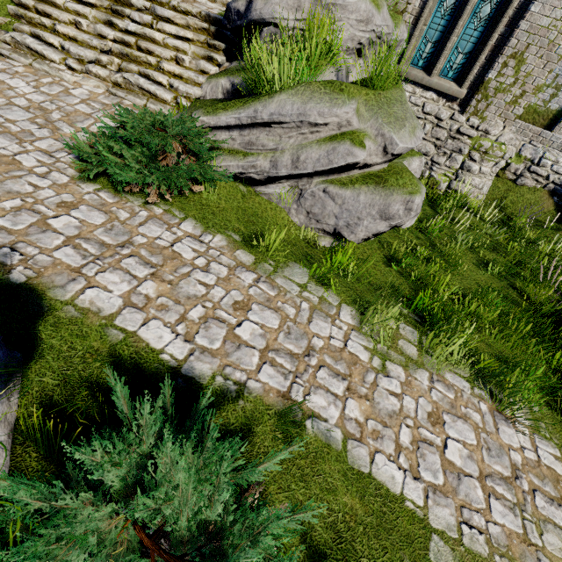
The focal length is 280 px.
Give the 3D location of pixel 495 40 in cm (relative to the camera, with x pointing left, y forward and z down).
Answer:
(-617, 808, -690)

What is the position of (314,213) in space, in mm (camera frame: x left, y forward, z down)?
(-671, 5574, -1333)

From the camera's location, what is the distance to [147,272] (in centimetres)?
354

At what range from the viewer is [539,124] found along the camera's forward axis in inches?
427

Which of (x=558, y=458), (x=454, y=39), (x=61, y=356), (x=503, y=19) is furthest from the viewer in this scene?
(x=454, y=39)

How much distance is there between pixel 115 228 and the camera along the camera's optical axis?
3852 millimetres

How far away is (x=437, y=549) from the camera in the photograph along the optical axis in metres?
2.52

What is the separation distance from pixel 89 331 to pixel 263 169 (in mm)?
3695

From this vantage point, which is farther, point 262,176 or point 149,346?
point 262,176

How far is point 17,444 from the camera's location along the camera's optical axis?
209 centimetres

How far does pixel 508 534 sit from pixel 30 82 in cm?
1003

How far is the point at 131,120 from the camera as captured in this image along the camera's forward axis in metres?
4.43

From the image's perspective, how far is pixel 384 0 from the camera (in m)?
5.98

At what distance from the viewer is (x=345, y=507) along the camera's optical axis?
8.23 ft

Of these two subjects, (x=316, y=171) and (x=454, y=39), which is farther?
(x=454, y=39)

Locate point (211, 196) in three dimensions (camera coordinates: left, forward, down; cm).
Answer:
(124, 499, -150)

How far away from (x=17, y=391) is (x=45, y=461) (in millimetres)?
628

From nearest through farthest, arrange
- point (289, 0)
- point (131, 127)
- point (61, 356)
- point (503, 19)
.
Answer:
point (61, 356), point (131, 127), point (289, 0), point (503, 19)

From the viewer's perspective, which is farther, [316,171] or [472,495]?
[316,171]

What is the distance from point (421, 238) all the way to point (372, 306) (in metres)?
4.16

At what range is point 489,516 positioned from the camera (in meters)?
2.86

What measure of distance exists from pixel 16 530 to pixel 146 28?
8705mm

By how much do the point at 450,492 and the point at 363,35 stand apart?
7.84 meters
